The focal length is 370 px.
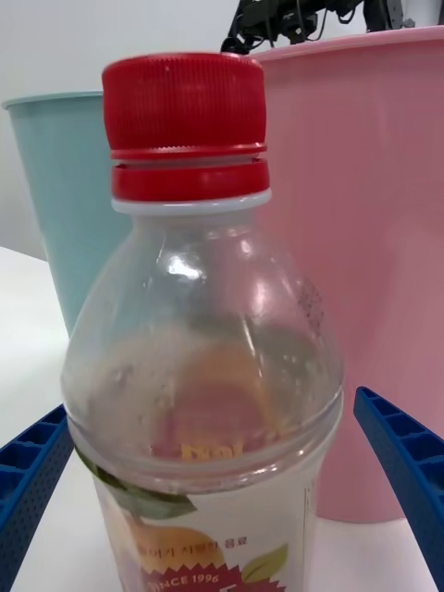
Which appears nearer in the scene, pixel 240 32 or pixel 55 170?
pixel 55 170

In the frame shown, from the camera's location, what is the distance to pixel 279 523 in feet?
0.253

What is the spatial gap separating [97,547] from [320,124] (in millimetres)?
223

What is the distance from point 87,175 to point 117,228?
0.035 metres

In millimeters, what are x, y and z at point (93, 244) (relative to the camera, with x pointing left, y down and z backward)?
(79, -35, -231)

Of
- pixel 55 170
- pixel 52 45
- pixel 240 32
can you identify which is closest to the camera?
pixel 55 170

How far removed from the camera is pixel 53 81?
125.7 centimetres

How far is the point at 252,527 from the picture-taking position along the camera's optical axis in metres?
0.074

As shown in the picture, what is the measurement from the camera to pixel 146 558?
0.247ft

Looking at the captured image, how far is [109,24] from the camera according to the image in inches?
53.70

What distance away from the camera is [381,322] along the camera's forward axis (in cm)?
14.1

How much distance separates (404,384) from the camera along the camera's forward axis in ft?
0.501

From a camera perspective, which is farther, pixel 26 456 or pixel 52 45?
pixel 52 45

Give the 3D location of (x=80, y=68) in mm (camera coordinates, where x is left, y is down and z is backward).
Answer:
(507, -850, -1323)

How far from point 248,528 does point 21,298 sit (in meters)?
0.512

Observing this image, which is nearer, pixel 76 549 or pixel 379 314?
pixel 379 314

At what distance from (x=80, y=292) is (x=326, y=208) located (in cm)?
18.6

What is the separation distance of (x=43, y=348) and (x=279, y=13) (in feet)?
2.311

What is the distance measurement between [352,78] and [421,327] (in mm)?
94

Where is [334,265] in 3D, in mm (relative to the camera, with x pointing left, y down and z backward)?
(-44, -12, -137)

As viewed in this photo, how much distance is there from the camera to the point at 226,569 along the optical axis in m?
0.077

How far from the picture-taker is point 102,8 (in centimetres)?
133.0

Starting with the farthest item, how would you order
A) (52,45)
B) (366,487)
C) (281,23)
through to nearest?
(52,45)
(281,23)
(366,487)
